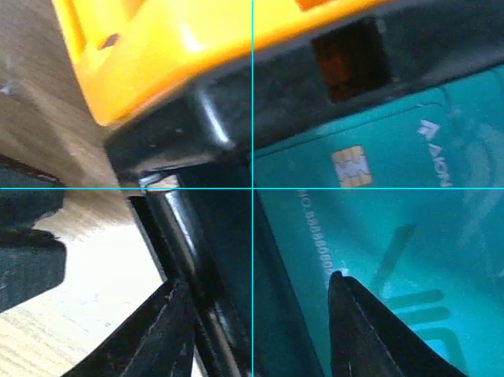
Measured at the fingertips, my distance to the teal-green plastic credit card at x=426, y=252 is 5 cm.
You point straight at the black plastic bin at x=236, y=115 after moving 0 cm to the left and 6 cm up.
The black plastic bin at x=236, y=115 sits 4 cm from the camera.
